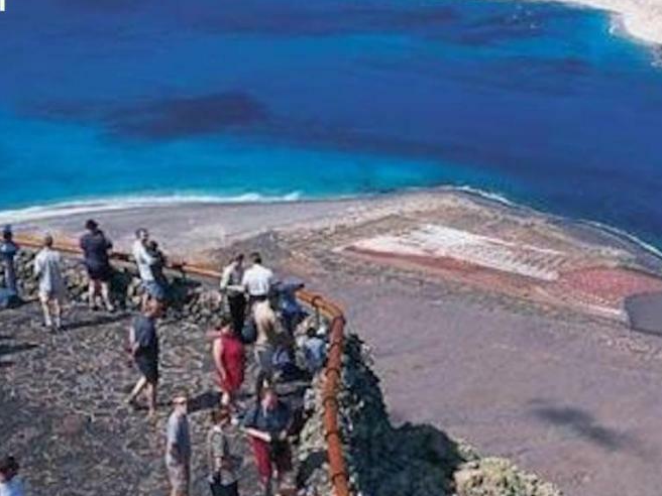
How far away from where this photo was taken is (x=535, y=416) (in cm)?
3229

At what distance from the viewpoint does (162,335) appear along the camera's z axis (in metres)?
20.1

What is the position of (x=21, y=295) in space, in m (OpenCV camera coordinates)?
(-4.90, 0.76, 22.12)

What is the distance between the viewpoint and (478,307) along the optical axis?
39434 mm

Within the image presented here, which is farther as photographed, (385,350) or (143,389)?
(385,350)

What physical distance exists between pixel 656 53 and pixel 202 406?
61.5m

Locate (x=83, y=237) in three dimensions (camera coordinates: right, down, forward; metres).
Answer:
(-3.77, -0.16, 21.16)

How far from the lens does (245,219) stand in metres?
48.9

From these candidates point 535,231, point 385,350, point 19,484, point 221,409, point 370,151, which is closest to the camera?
point 19,484

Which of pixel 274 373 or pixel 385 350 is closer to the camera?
pixel 274 373

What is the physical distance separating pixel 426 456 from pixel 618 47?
62327 millimetres

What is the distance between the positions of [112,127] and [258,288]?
4615 centimetres

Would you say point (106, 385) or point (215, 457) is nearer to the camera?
point (215, 457)

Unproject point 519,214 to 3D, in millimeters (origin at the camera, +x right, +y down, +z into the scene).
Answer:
(6904, -1239, 49928)

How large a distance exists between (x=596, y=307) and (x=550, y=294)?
157 cm

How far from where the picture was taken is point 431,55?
77191 millimetres

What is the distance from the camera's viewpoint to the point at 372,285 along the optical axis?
136ft

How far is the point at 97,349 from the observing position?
19589 mm

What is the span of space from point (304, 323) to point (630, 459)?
1407 cm

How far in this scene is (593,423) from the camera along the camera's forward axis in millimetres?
31960

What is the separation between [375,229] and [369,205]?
341 centimetres

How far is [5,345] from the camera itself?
19.9 m

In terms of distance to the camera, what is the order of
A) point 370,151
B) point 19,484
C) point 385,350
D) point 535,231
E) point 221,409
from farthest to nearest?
point 370,151
point 535,231
point 385,350
point 221,409
point 19,484
